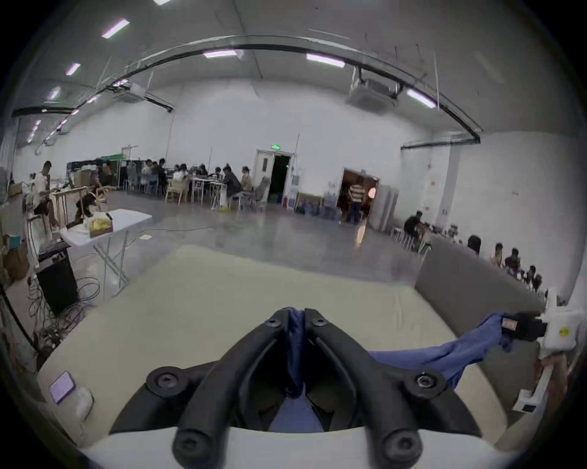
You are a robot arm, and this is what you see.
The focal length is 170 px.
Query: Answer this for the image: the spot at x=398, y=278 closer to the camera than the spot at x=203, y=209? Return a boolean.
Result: True
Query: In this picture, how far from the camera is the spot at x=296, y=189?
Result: 6.48 metres.
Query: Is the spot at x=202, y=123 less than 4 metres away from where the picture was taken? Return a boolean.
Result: False
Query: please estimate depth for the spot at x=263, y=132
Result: 5.88 metres.
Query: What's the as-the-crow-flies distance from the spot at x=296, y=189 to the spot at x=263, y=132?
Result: 2.63 metres.
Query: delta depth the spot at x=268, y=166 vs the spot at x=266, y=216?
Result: 1.53 metres.
